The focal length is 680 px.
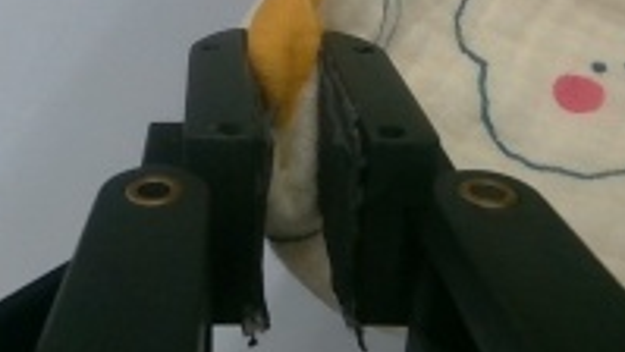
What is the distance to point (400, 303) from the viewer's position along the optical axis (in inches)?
3.51

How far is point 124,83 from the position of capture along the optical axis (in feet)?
0.74

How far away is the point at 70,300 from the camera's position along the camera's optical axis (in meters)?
0.06

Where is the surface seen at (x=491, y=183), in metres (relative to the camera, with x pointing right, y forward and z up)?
(0.020, 0.079, -0.001)

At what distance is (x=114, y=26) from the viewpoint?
231 mm

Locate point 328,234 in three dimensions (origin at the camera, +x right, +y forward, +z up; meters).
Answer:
(0.002, 0.097, -0.008)

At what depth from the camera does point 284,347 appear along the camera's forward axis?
0.658ft

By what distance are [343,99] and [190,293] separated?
0.04 m

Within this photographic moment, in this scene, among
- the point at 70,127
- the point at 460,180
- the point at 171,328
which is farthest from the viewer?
the point at 70,127

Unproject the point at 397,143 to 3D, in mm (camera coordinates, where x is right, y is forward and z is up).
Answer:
(10, 81, 4)

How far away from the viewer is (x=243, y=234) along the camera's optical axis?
3.34 inches

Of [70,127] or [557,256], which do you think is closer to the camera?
[557,256]

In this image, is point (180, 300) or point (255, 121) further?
point (255, 121)

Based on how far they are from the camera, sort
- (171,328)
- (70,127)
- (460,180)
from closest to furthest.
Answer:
(171,328)
(460,180)
(70,127)

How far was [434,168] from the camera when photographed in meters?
0.08

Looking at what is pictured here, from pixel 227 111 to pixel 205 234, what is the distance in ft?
0.07

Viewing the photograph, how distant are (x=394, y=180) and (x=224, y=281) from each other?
0.02 metres

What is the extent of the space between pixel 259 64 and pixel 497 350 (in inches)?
2.30

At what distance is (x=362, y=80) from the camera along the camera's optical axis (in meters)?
0.10

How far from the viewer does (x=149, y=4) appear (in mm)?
234

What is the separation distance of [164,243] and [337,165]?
3.1 cm

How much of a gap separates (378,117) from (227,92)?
0.070 feet
